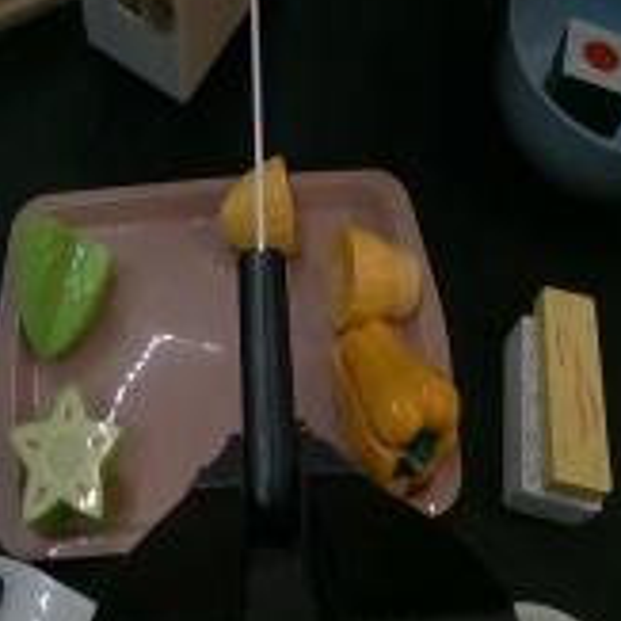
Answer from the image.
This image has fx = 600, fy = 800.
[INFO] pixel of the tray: <150, 241>
